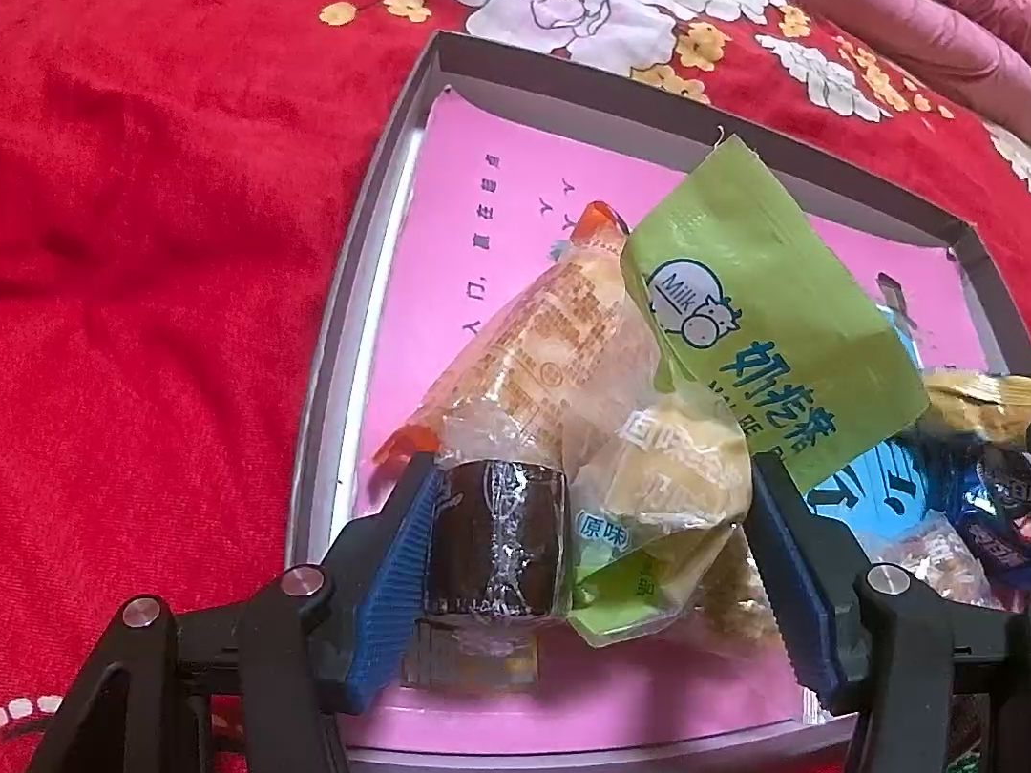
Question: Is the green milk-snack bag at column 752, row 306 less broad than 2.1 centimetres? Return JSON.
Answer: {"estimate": false}

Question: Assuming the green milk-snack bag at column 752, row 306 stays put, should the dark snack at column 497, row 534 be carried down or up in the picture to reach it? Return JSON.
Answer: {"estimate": "up"}

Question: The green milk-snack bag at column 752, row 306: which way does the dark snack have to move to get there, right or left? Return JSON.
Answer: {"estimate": "right"}

